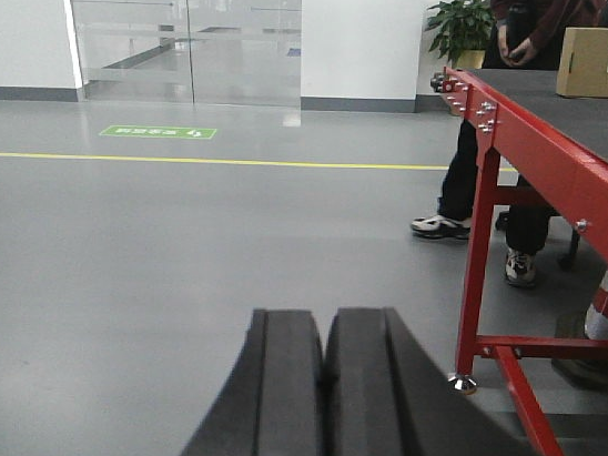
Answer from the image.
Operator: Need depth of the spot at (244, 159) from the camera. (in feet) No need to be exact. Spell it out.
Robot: eleven feet
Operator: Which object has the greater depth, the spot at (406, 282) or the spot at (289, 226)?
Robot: the spot at (289, 226)
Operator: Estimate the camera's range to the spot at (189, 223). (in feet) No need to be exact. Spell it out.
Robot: eight feet
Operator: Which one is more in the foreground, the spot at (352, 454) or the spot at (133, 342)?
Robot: the spot at (352, 454)
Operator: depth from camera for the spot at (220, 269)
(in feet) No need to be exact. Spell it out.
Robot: seven feet
